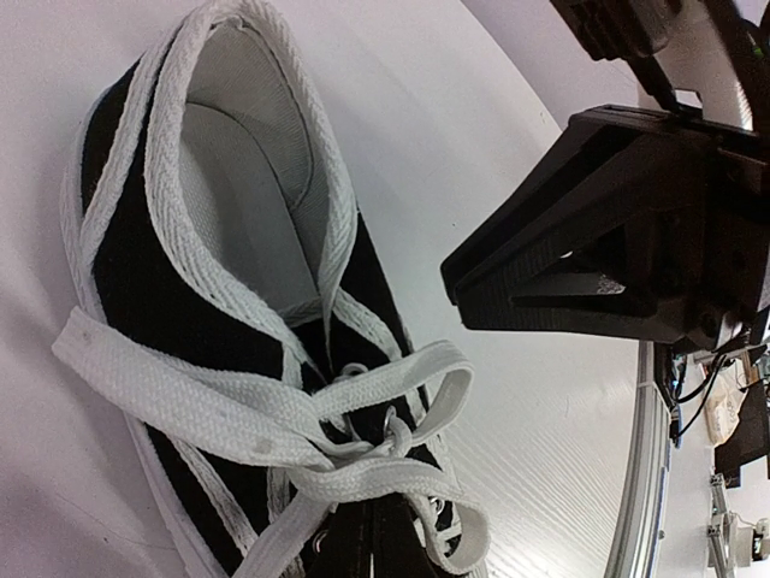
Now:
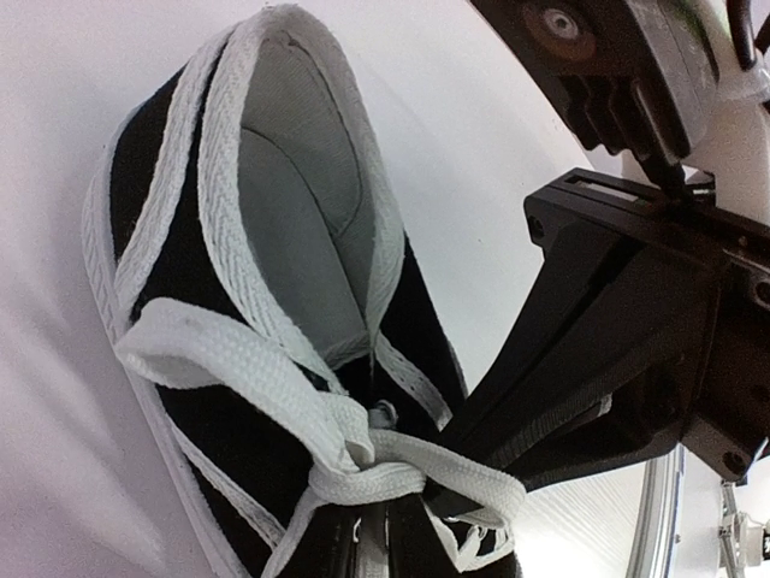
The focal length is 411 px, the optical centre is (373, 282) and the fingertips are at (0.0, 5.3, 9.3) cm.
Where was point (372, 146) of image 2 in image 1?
[320, 119]
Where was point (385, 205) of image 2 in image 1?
[337, 175]
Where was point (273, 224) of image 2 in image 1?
[235, 196]
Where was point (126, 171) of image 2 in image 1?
[95, 146]
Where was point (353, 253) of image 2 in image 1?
[308, 224]
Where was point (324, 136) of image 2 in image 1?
[278, 111]
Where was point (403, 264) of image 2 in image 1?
[356, 233]
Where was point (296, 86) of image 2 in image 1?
[252, 64]
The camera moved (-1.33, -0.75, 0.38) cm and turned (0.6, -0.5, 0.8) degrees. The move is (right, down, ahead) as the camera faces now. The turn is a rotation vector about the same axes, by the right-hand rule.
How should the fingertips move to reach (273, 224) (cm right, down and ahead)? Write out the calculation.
Same point in image 1: (235, 196)
Lens distortion: too large to triangulate
Depth ≈ 12.8 cm
Right of the camera = (x - centre x) · depth / focal length = (273 - 373) · 12.8 / 411 = -3.1 cm
Down from the camera = (y - centre y) · depth / focal length = (224 - 282) · 12.8 / 411 = -1.8 cm
From the fingertips = (right, down, depth) - fingertips = (-3.1, -1.8, 12.8) - (0.0, 5.3, 9.3) = (-3.1, -7.1, 3.5) cm
Would closing now pinch that exact spot? no
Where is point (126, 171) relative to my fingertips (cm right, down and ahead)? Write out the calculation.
Same point in image 1: (95, 146)
Lens distortion: too large to triangulate
Depth ≈ 7.9 cm
Right of the camera ≈ -5.6 cm
Down from the camera ≈ -2.5 cm
From the fingertips = (right, down, depth) - fingertips = (-5.6, -2.5, 7.9) - (0.0, 5.3, 9.3) = (-5.6, -7.8, -1.4) cm
Would closing now pinch that exact spot? no
